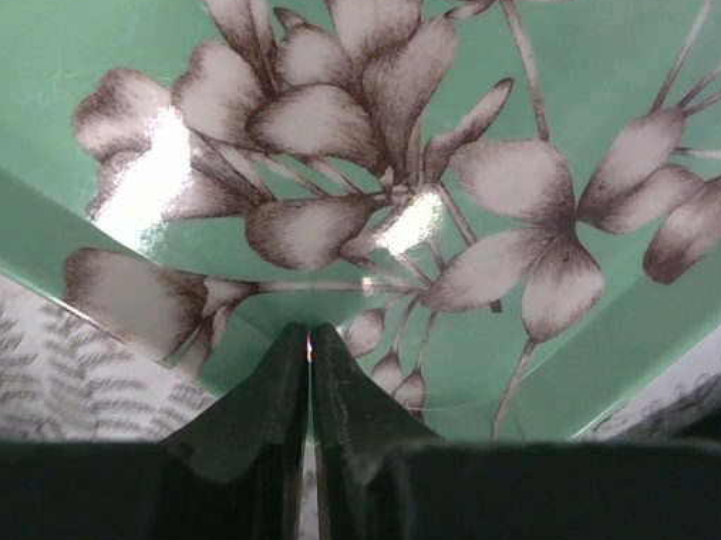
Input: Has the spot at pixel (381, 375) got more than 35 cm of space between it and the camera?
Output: no
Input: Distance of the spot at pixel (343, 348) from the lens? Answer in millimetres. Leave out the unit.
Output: 122
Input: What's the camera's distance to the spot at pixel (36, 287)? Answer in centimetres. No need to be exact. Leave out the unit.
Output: 13
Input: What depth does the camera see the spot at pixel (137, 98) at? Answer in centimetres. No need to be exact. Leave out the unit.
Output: 12
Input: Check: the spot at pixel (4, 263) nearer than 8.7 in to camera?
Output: yes
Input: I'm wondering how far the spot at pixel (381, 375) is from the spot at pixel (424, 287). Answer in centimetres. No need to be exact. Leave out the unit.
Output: 3
